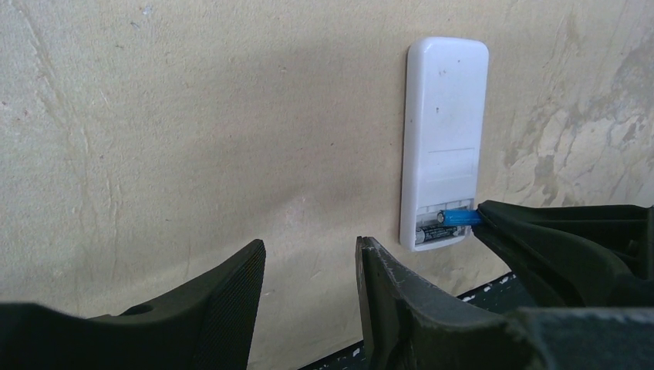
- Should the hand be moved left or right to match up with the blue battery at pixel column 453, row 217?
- Right
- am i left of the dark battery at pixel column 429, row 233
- Yes
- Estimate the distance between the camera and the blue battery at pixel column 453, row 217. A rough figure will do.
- Approx. 203 mm
